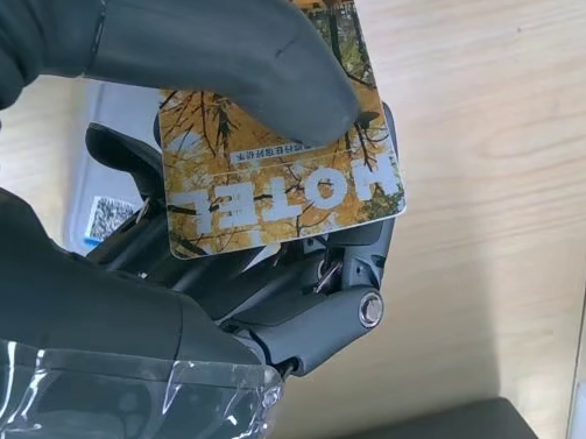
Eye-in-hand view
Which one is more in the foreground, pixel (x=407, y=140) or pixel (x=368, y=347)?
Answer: Pixel (x=407, y=140) is nearer the lens.
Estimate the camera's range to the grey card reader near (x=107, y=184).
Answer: Its depth is about 25.5cm.
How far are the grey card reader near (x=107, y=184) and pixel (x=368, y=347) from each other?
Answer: About 19.0cm, straight-line.
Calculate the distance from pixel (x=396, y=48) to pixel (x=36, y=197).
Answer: Somewhere around 18.8cm.
